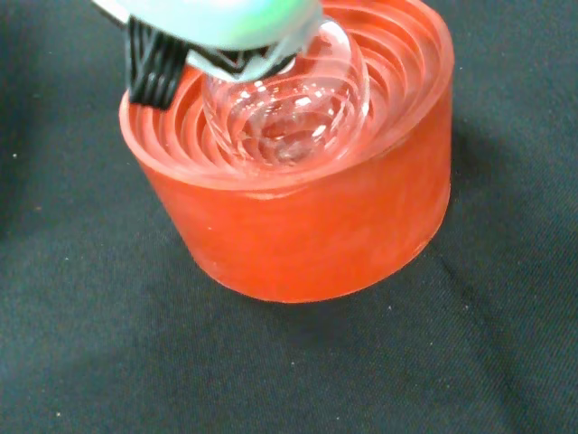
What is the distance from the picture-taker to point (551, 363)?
136 mm

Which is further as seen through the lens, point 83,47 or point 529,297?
point 83,47

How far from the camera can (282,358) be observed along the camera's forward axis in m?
0.152

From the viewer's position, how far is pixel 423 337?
0.147 meters

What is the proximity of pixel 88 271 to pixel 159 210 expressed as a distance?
32 mm

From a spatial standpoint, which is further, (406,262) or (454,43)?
(454,43)

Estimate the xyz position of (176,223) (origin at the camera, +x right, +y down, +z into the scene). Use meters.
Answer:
(-0.034, 0.002, 0.163)

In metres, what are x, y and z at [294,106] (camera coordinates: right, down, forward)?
(0.001, -0.031, 0.155)

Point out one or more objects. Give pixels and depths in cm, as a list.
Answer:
- stand (307,227): 13.7 cm

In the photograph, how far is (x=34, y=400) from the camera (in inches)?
6.29

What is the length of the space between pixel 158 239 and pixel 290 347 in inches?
2.63

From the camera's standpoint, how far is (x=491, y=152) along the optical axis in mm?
186

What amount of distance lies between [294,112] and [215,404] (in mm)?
83

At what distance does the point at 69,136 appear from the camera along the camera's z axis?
246 mm

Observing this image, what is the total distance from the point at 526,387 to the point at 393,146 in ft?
0.217

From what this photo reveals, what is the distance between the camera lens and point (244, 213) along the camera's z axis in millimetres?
135

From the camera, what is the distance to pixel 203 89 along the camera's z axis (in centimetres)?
16.2

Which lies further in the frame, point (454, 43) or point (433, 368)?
point (454, 43)
